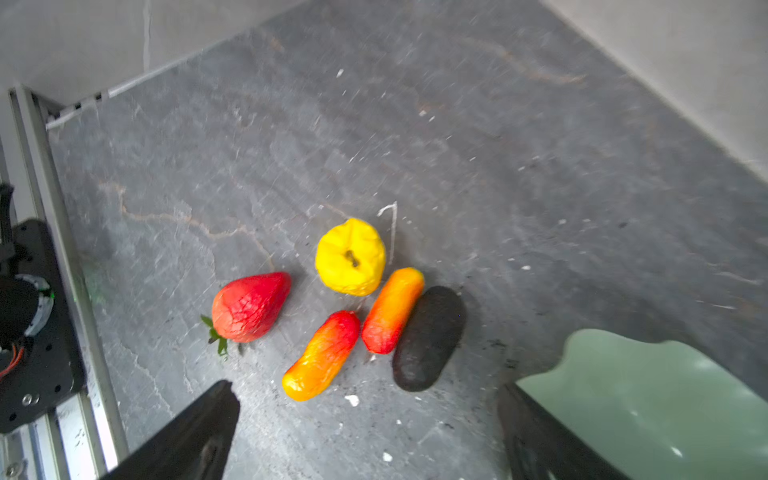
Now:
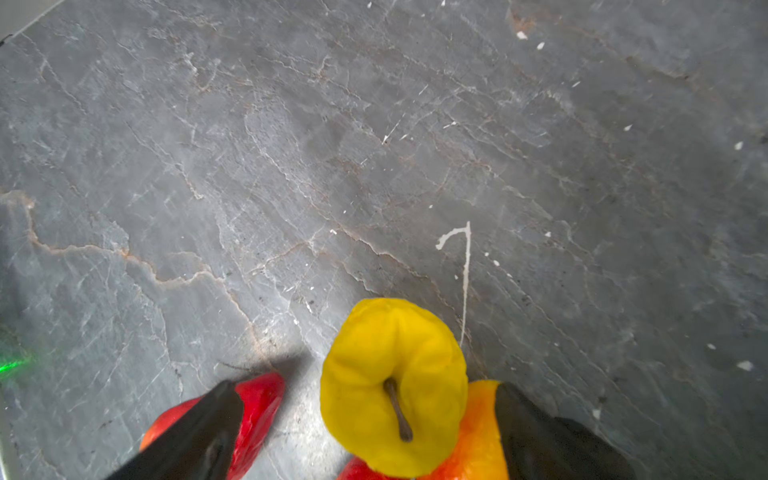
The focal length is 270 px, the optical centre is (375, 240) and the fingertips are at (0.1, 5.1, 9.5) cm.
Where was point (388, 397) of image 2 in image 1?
[347, 258]
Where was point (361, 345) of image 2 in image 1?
[335, 236]
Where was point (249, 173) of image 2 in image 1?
[272, 175]
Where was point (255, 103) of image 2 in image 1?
[277, 138]
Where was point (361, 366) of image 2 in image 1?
[336, 245]
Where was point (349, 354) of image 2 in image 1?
[330, 240]
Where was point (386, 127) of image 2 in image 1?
[352, 153]
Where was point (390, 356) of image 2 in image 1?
[349, 241]
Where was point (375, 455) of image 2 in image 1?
[341, 275]
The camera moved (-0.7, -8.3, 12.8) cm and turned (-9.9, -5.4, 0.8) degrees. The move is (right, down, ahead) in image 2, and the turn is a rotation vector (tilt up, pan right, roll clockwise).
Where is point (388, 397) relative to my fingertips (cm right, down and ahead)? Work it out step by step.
In image 1: (347, 258)
Lens distortion: small
Corrected for the turn = (347, 258) rotated by (9.9, 5.4, -0.8) degrees = (372, 211)
Parallax in y = 211 - 397 = -186 px
Pixels from centre = 211 - 240 = -29 px
Depth = (focal length * move down - pixels from centre * move ahead) / parallax = (270 * (-8.3) - (-29) * 12.8) / (-186) = (-2241 - (-371.2)) / (-186) = -1869.8 / (-186) = 10.1 cm
Right of the camera ≈ 0.5 cm
Down from the camera ≈ 5.5 cm
From the fingertips = (right, down, depth) - fingertips = (0.5, 5.5, 10.1) - (0.1, 5.1, 9.5) = (0.4, 0.4, 0.6) cm
Between the fingers? yes
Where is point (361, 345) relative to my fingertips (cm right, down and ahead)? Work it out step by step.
In image 1: (335, 236)
Lens distortion: small
Corrected for the turn = (335, 236) rotated by (9.9, 5.4, -0.8) degrees = (360, 189)
Parallax in y = 189 - 345 = -156 px
Pixels from centre = 189 - 240 = -51 px
Depth = (focal length * move down - pixels from centre * move ahead) / parallax = (270 * (-8.3) - (-51) * 12.8) / (-156) = (-2241 - (-652.8)) / (-156) = -1588.2 / (-156) = 10.2 cm
Right of the camera ≈ -0.5 cm
Down from the camera ≈ 3.7 cm
From the fingertips = (right, down, depth) - fingertips = (-0.5, 3.7, 10.2) - (0.1, 5.1, 9.5) = (-0.6, -1.4, 0.7) cm
Between the fingers? maybe
